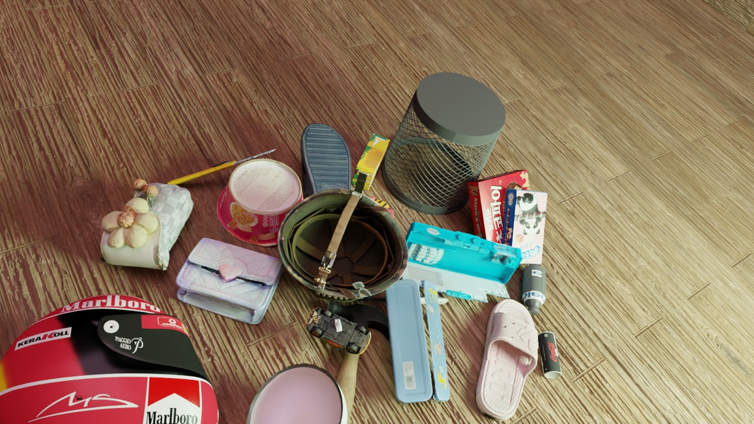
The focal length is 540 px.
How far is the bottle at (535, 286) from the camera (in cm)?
109.1
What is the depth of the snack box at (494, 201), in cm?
114.8
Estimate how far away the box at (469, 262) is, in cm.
104.4
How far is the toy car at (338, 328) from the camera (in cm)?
90.0
